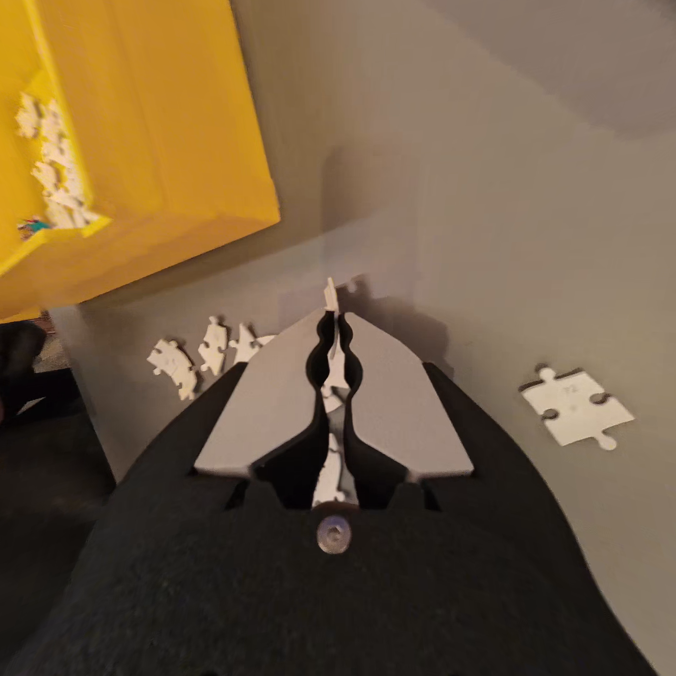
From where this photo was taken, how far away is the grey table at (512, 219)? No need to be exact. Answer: 12 centimeters
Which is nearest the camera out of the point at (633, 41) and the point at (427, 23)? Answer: the point at (633, 41)
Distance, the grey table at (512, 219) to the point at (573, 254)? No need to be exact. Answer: 3 centimeters
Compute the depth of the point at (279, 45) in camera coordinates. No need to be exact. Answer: 15 centimeters
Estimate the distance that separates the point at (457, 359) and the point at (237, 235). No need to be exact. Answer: 14 centimeters
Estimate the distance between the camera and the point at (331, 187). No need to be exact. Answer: 15 centimeters
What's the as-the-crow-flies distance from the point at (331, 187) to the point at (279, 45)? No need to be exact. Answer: 8 centimeters
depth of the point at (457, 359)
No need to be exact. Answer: 14 centimeters
